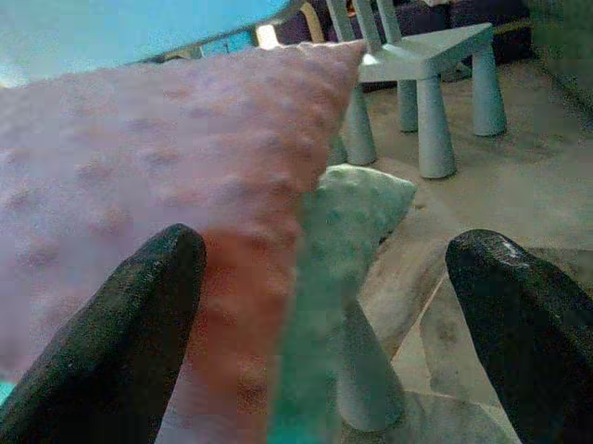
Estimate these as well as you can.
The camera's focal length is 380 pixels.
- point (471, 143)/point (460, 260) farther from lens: point (471, 143)
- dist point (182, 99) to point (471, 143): 971 mm
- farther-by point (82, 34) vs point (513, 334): 235 mm
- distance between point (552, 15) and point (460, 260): 1145 mm
